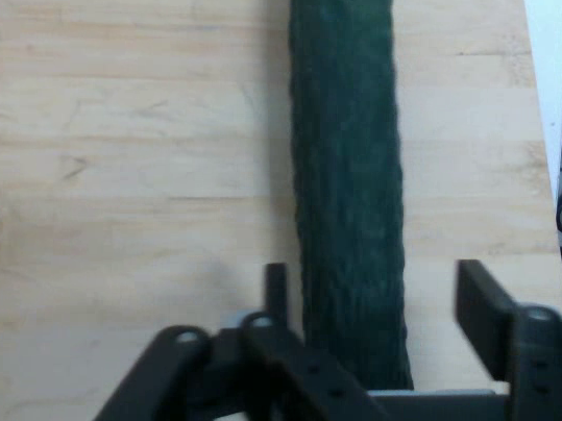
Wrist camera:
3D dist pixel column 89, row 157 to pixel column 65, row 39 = 5 cm.
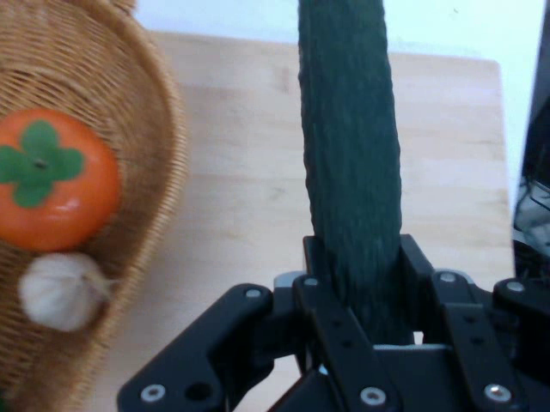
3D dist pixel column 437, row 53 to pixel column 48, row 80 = 32 cm.
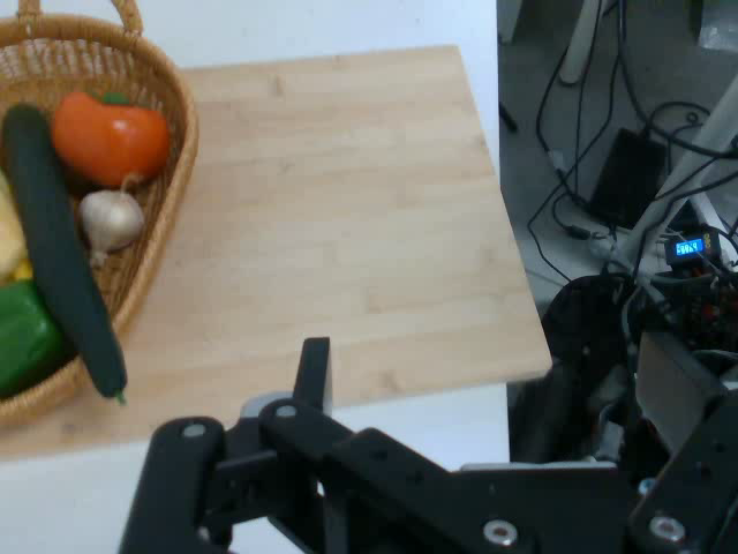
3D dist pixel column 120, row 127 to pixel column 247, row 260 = 14 cm.
